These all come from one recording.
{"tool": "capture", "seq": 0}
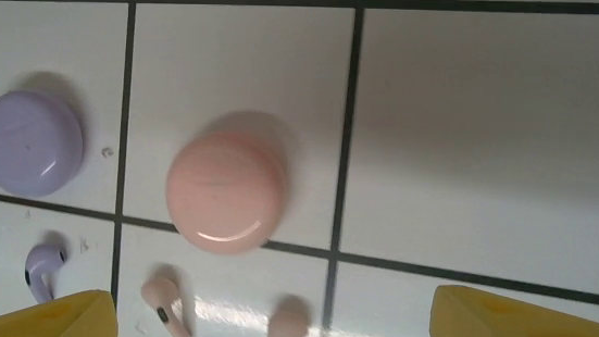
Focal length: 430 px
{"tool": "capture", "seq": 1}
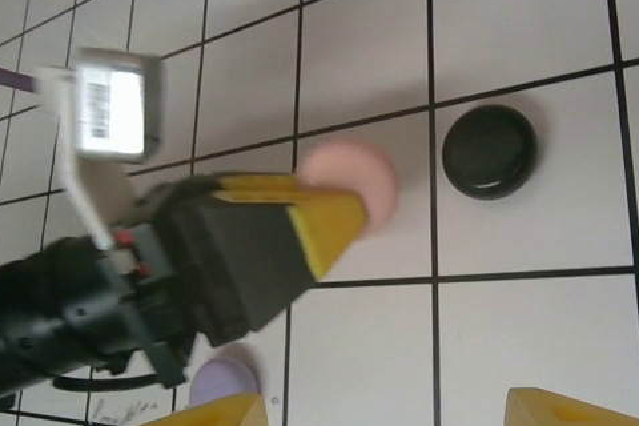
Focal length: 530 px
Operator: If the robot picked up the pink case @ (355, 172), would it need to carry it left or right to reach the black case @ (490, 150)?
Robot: right
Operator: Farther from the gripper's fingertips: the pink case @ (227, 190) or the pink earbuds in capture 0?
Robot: pink earbuds
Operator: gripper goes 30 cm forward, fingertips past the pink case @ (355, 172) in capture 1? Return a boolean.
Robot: True
